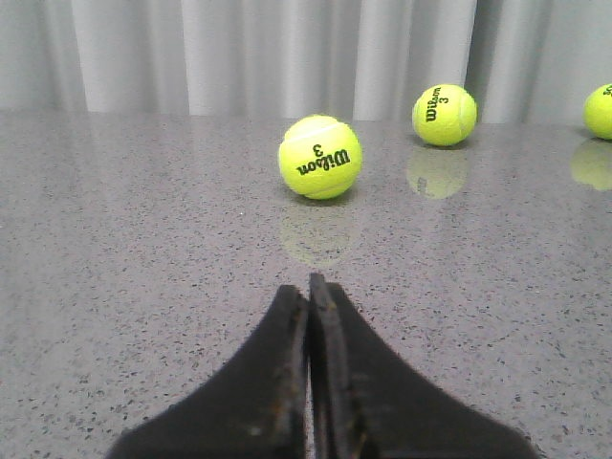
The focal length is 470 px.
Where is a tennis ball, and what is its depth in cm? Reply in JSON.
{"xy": [319, 150], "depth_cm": 35.8}
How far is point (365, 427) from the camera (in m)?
0.063
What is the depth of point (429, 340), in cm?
23.4
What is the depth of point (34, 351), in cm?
22.6
